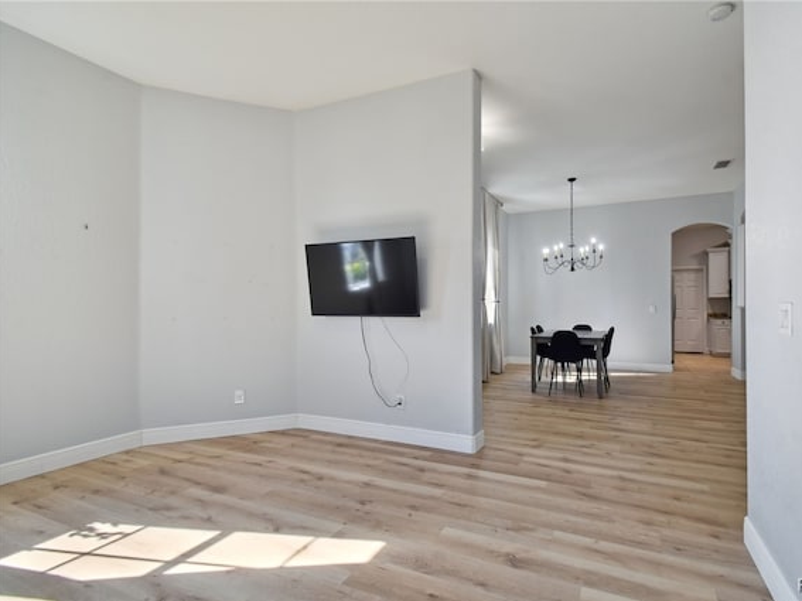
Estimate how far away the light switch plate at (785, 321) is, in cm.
154.1
